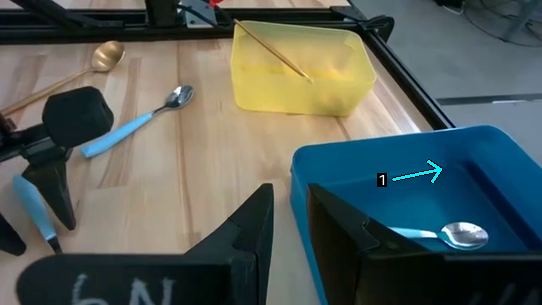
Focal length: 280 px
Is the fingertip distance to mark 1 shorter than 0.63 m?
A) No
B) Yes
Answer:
B)
